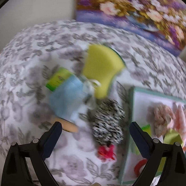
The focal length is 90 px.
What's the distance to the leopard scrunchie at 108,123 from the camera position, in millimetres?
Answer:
153 millimetres
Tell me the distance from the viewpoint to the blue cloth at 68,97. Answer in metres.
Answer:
0.147 metres
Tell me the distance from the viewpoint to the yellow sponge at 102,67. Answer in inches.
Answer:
5.1 inches
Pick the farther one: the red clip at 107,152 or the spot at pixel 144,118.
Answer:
the spot at pixel 144,118
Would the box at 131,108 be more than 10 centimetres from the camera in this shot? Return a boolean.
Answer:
true
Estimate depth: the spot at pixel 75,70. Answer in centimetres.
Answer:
22.4 centimetres
